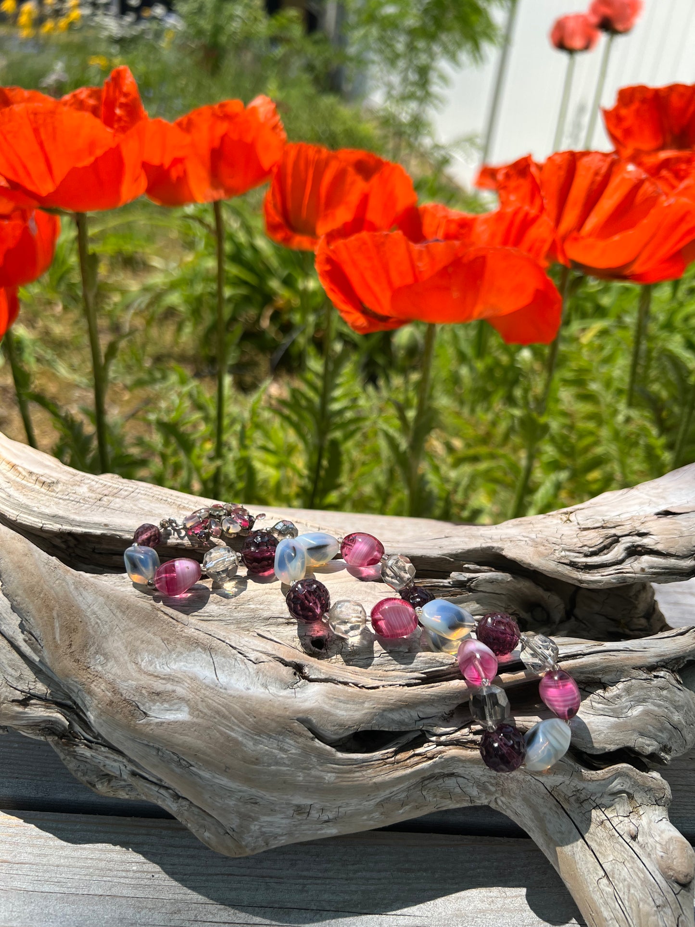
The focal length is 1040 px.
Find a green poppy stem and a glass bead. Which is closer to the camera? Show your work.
Green poppy stem: at (221, 349), depth ≈ 55.8 cm
Glass bead: at (446, 619), depth ≈ 39.0 cm
Comparison: 39.0 < 55.8
Closer: glass bead
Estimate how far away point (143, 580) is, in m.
0.409
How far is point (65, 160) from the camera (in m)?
0.428
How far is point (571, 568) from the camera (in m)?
0.417
